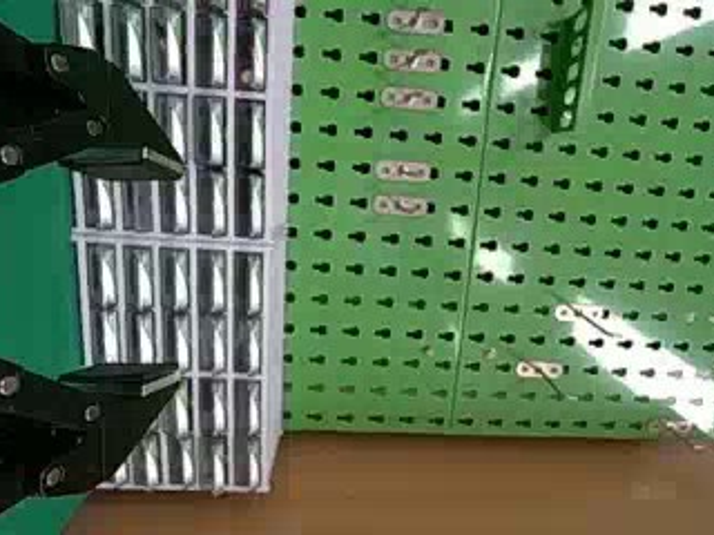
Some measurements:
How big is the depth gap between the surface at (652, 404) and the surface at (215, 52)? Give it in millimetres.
305 mm.
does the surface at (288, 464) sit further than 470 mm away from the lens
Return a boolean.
True
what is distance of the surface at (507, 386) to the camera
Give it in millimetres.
857 mm.
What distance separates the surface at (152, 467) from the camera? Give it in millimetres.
683 mm.
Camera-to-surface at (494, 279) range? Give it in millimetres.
809 mm.
